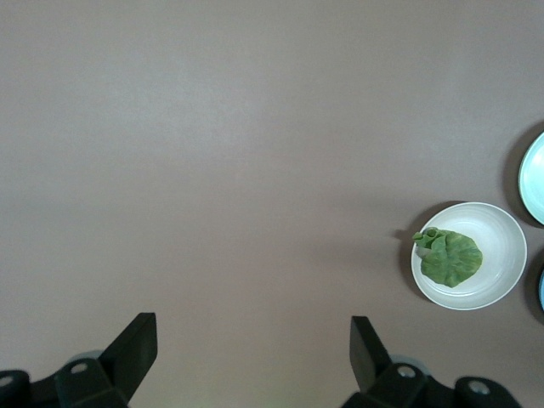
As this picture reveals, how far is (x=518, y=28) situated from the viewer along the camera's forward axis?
0.531 metres

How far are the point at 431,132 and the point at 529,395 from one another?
0.549 metres

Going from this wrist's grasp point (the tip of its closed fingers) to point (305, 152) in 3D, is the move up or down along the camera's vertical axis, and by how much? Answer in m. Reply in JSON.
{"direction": "up", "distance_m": 0.159}

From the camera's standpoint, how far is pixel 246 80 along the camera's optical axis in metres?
0.565

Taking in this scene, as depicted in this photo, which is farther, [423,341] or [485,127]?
[423,341]

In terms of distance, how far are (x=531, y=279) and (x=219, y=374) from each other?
2.041ft

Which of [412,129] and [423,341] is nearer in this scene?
[412,129]

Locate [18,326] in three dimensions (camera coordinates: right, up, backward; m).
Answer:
(-0.524, -0.244, -0.668)

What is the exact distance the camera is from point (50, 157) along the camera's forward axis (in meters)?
0.605

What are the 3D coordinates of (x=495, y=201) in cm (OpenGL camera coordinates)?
(39.1, 1.2, -57.9)

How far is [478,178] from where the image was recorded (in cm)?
57.4

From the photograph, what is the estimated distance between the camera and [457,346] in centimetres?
62.9

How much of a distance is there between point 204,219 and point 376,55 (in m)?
0.413

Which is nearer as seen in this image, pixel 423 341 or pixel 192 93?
pixel 192 93

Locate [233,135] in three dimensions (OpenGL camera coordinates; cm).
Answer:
(-7.3, 12.7, -58.2)

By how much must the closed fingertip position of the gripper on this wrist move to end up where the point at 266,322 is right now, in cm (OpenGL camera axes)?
(-0.6, -16.1, -47.6)

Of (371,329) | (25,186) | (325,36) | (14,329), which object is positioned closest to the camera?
(371,329)

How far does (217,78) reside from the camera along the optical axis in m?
0.567

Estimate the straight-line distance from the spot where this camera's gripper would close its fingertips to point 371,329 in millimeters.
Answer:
59

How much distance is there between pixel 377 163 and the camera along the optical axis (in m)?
0.578

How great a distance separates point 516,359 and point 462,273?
220mm

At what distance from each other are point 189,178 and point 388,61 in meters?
0.399

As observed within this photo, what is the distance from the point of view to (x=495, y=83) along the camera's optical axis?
0.546 metres

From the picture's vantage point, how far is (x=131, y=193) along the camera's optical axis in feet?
1.999

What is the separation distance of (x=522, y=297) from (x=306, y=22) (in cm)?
63.0

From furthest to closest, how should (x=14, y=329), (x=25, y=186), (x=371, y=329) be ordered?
(x=14, y=329)
(x=25, y=186)
(x=371, y=329)

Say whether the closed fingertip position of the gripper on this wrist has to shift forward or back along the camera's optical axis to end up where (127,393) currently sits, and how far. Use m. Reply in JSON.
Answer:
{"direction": "back", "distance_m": 0.045}
